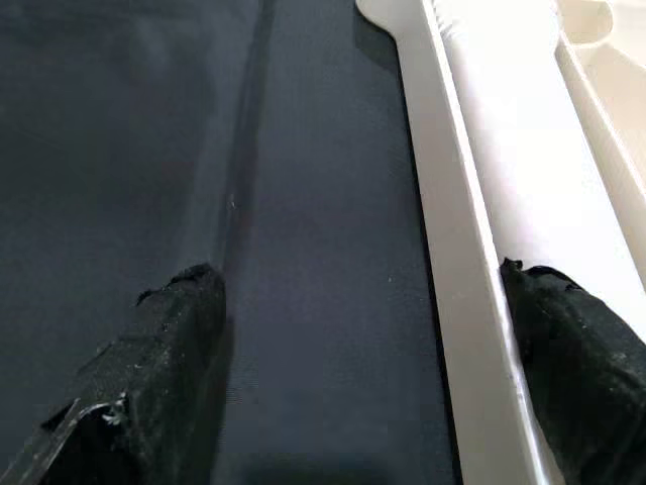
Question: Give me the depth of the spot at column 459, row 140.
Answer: 12 centimetres

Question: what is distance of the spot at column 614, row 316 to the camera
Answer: 7 centimetres

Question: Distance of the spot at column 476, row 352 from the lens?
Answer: 10 centimetres

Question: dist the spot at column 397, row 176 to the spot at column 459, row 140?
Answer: 5 centimetres

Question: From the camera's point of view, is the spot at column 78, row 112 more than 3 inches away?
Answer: yes

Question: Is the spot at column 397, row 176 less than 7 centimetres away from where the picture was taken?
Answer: no

